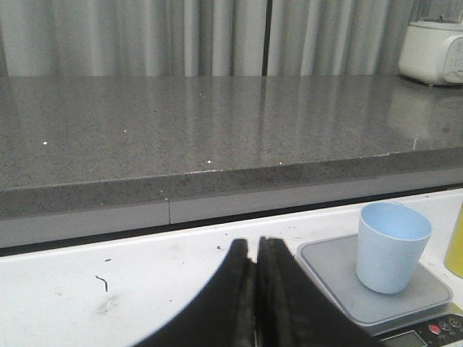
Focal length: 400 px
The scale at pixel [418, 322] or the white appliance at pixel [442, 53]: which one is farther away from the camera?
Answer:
white appliance
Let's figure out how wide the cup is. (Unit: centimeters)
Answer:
6.5
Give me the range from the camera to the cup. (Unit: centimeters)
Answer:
43.0
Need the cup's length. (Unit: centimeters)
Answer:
10.0
